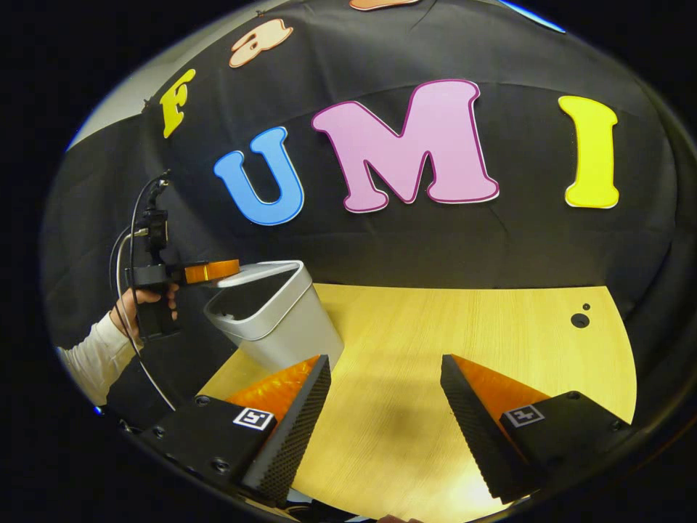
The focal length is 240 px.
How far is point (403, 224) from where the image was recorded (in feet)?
1.811

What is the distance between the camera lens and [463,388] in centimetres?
9.0

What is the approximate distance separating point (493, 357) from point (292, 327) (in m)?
0.445

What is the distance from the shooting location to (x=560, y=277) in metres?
0.430

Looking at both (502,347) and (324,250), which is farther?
(324,250)

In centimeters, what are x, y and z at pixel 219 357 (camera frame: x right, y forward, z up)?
(-73.2, 104.3, -58.5)

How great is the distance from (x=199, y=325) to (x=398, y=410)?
1063 millimetres

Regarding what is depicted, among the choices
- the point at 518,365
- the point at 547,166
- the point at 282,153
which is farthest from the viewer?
the point at 282,153

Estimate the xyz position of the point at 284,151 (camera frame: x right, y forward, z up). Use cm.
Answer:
(-17.9, 54.2, 33.2)

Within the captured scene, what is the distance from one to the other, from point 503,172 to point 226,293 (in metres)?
0.695

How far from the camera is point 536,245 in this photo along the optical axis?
1.374 feet

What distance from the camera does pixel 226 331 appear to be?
448 millimetres

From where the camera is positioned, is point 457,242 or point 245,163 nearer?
point 457,242

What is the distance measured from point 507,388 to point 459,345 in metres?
0.463

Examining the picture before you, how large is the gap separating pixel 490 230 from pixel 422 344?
0.355 metres

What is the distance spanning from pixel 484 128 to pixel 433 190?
19.5cm

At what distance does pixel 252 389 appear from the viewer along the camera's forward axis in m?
0.095

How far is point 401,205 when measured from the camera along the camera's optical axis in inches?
20.28

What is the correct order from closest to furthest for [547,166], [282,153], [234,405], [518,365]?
[234,405] < [547,166] < [518,365] < [282,153]

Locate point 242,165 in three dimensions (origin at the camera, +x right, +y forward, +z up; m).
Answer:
(-0.345, 0.626, 0.342)

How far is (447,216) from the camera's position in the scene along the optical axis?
0.484 meters

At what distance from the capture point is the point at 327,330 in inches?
21.16

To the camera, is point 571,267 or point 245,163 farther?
point 245,163
